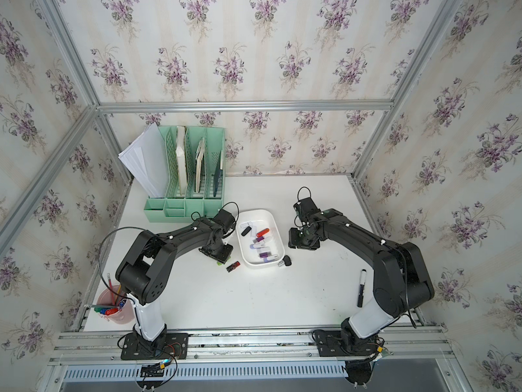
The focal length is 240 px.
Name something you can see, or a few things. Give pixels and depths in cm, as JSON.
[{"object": "white silver usb drive", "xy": [188, 268], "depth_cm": 91.3}, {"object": "white green-band usb drive", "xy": [224, 286], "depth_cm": 87.1}, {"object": "white book in organizer", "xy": [180, 151], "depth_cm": 94.0}, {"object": "aluminium frame rail", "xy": [102, 106], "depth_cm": 96.0}, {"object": "white paper stack", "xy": [146, 159], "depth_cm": 96.7}, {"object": "green desk file organizer", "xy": [194, 160], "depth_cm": 100.4}]
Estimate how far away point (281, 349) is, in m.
0.75
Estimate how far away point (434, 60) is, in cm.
81.2
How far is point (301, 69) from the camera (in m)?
0.90
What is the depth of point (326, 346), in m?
0.74
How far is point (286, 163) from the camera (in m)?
1.23
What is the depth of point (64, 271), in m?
0.80
